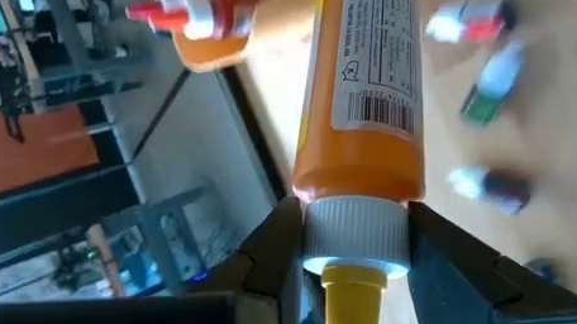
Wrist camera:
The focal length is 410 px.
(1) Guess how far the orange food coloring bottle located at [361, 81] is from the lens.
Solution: 10.1 cm
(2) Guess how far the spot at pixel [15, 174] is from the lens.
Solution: 401.6 cm
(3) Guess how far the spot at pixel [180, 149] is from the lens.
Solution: 341.3 cm
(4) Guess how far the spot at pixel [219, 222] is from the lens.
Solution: 317.2 cm
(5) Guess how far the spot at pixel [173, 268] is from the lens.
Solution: 294.0 cm
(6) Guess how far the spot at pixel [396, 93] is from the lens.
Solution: 10.1 cm
